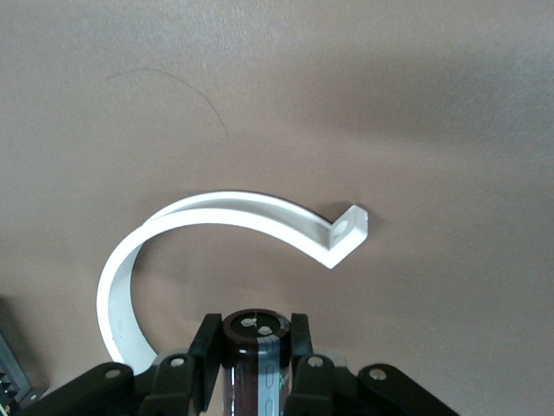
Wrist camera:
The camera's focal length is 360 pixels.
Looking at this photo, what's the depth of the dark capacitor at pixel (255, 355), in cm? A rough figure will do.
Approximately 13 centimeters.
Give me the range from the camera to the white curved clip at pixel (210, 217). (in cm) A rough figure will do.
It's 17 centimeters away.
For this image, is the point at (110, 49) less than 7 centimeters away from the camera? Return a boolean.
False
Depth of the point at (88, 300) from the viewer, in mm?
I'd estimate 232 millimeters.
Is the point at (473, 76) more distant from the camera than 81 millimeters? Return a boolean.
True
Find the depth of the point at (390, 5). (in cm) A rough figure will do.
The point at (390, 5) sits about 15 centimeters away.
